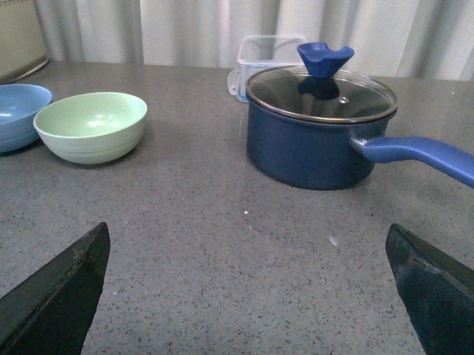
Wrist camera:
**Question:** Could you tell me how far to the left or right the green bowl at pixel (94, 127) is from the fingers (centimetres)? Roughly is fine.
**Answer:** Measured sideways from the fingers, the position of the green bowl at pixel (94, 127) is 18 cm left.

**Question:** the depth at the green bowl at pixel (94, 127) (centimetres)? Roughly is fine.
**Answer:** Relative to the camera, the green bowl at pixel (94, 127) sits at a depth of 48 cm.

**Question:** How far away along the pointing direction is the blue bowl at pixel (8, 127) from the gripper fingertips (centimetres)? Roughly is fine.
**Answer:** Ignoring sideways offset, the blue bowl at pixel (8, 127) is ahead of the fingertips along the approach axis by 29 cm.

**Question:** Does the blue bowl at pixel (8, 127) appear on the right-hand side relative to the gripper? (Y/N)
**Answer:** N

